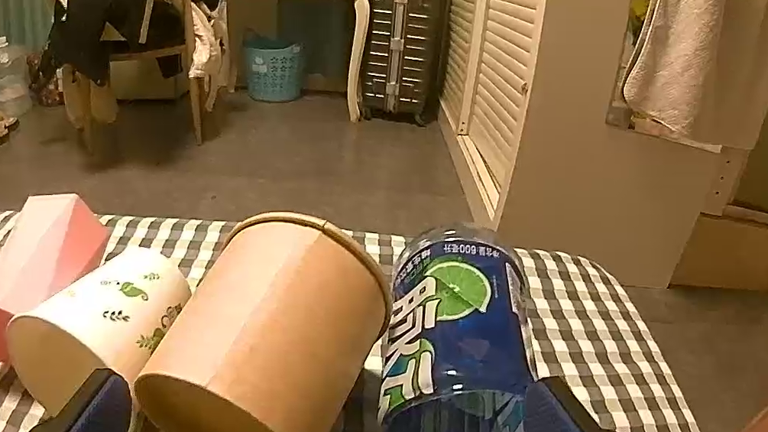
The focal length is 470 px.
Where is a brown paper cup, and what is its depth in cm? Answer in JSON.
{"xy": [254, 369], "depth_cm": 14.7}
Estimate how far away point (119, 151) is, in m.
1.717
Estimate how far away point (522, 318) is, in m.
0.187
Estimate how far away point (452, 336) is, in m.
0.173
